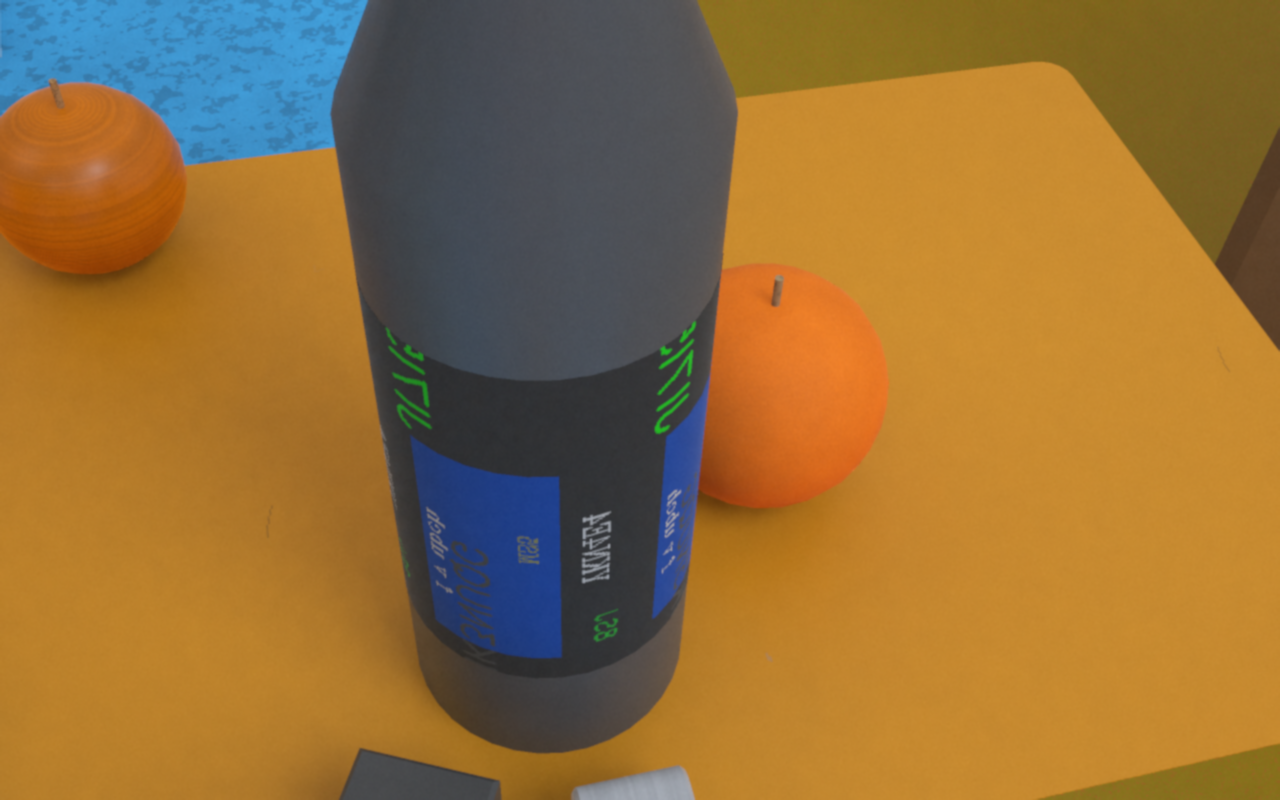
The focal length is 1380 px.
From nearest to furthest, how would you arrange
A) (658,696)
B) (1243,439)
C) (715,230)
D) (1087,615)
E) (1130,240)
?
1. (715,230)
2. (658,696)
3. (1087,615)
4. (1243,439)
5. (1130,240)

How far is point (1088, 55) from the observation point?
2.232 meters

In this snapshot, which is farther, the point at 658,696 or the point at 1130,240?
the point at 1130,240

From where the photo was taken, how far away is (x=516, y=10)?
0.717 ft

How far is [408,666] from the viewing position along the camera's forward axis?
0.390m

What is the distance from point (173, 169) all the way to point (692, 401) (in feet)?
0.843

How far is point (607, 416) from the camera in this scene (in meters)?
0.274

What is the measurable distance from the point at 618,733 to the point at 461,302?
0.171m

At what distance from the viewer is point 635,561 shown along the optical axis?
1.046 feet

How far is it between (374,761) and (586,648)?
5.7cm

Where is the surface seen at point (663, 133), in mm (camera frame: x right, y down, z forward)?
(4, -45, 236)

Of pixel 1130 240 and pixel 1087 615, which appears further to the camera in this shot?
pixel 1130 240

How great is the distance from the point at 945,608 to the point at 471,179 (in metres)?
0.236

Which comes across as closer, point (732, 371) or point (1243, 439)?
point (732, 371)

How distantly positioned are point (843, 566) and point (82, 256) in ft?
0.883

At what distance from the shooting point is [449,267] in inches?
9.58

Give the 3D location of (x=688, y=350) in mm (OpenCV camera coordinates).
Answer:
(10, -10, 278)

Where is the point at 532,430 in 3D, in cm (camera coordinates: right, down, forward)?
(-2.1, 0.6, 27.3)

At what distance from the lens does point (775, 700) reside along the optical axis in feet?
1.271

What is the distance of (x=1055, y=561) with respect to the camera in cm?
42.2

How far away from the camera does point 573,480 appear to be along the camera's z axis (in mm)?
286

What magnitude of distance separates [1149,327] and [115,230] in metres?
0.357

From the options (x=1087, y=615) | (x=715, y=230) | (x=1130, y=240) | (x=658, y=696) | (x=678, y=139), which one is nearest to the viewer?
(x=678, y=139)
